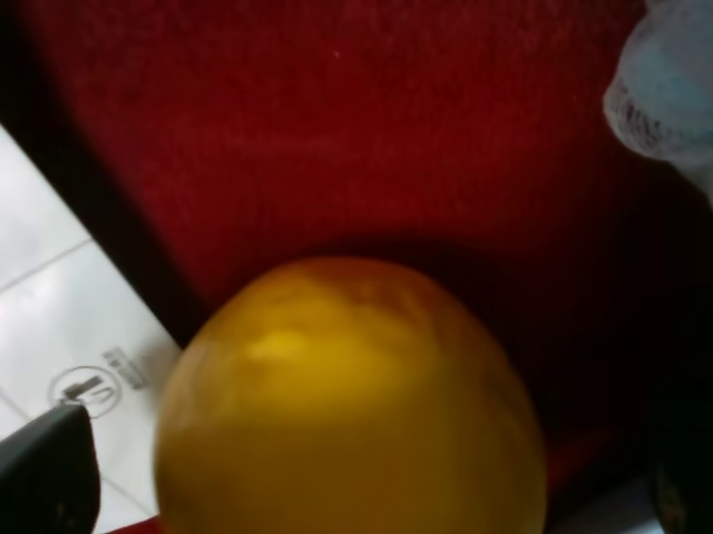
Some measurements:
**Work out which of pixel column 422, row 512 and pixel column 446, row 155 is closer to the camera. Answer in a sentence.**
Of pixel column 422, row 512 and pixel column 446, row 155, nearest the camera position is pixel column 422, row 512.

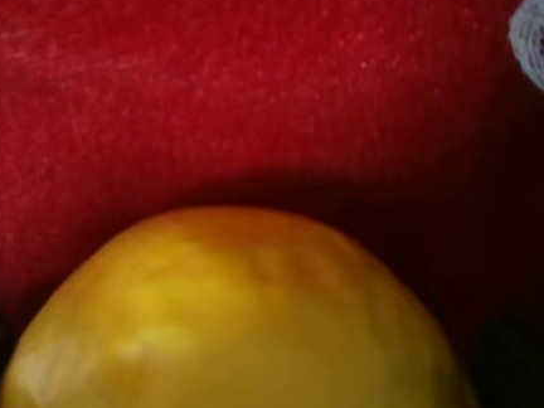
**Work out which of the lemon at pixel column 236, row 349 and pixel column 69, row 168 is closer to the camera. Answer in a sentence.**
Of the lemon at pixel column 236, row 349 and pixel column 69, row 168, nearest the camera position is the lemon at pixel column 236, row 349.

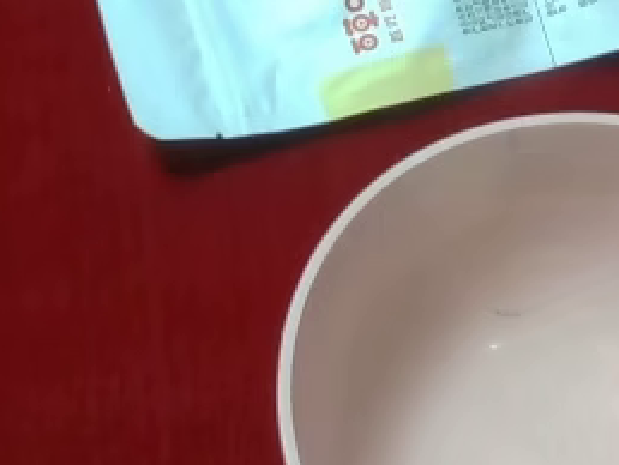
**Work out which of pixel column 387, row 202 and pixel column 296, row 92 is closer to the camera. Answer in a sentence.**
Of pixel column 387, row 202 and pixel column 296, row 92, nearest the camera position is pixel column 387, row 202.

